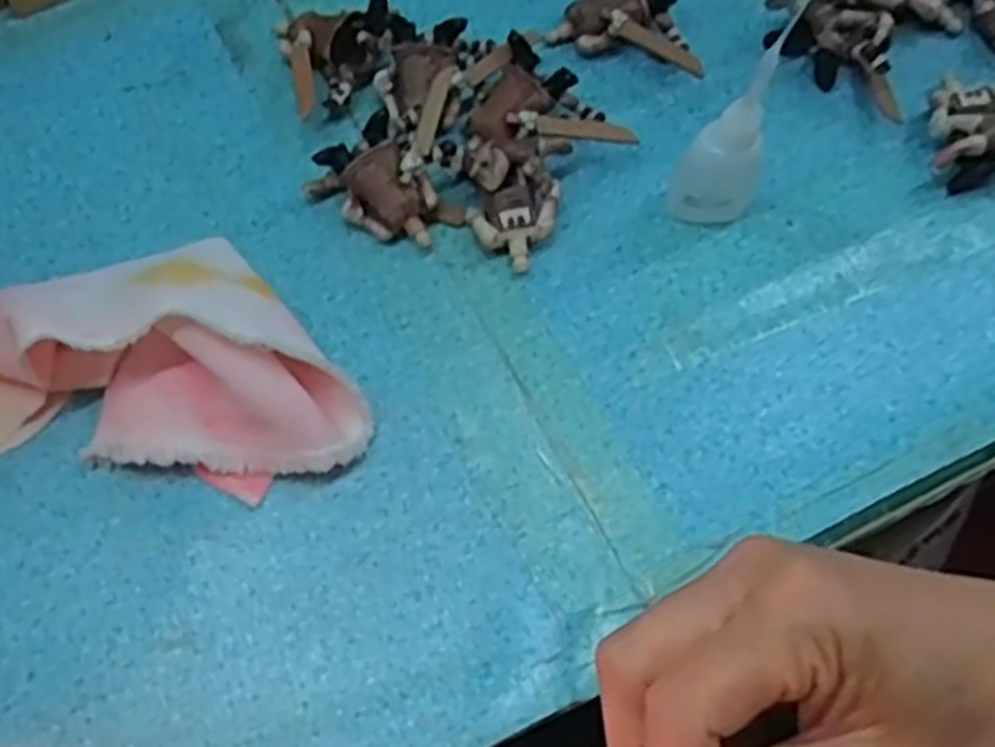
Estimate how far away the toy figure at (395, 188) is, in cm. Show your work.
Endpoints: (339, 144), (424, 248)
True size ≈ 6.0 cm
Size in pixels = √((424 - 339)² + (248 - 144)²) = 134 px
Focal length ≈ 930 px
Depth = focal length · true size / size in pixels = 930 · 6.0 / 134 = 41.6 cm
